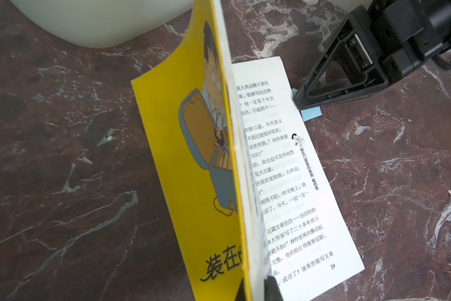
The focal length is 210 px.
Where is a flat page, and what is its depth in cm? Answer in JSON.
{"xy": [298, 207], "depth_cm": 20.1}
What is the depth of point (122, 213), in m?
0.162
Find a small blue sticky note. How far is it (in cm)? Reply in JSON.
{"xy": [311, 113], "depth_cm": 23.0}
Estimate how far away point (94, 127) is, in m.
0.168
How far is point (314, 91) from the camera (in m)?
0.238
